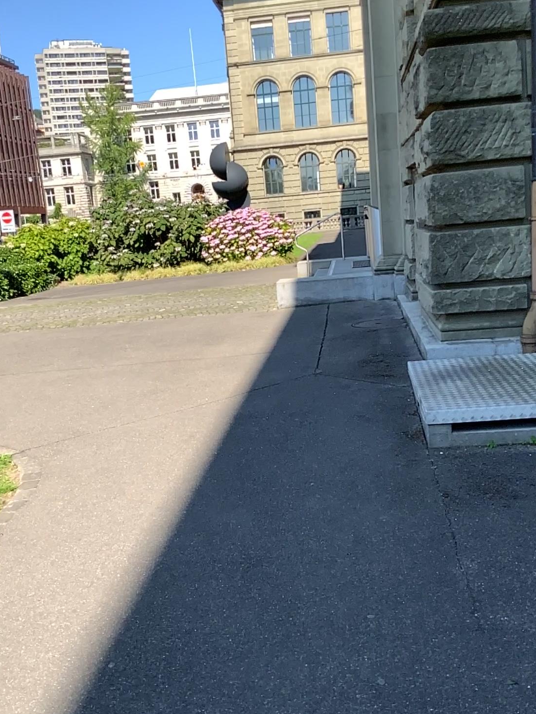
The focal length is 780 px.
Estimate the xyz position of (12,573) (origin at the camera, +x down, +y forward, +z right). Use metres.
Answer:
(0.98, 3.51, -1.15)

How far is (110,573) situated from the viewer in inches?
134

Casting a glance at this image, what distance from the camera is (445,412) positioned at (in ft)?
15.7

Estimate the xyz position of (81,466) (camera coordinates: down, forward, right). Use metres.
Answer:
(0.69, 4.87, -1.16)

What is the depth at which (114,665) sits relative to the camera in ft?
8.94

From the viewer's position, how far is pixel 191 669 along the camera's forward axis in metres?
2.65

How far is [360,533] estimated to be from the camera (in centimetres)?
359

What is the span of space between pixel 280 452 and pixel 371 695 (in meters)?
2.43

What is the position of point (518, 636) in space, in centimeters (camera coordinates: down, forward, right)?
(95, 265, 85)

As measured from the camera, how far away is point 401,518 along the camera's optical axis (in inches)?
146

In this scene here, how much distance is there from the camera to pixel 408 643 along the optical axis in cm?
268

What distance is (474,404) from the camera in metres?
4.85

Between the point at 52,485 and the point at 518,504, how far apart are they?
103 inches

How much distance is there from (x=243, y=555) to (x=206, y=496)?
79 centimetres

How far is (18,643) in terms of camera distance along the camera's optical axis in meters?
2.93
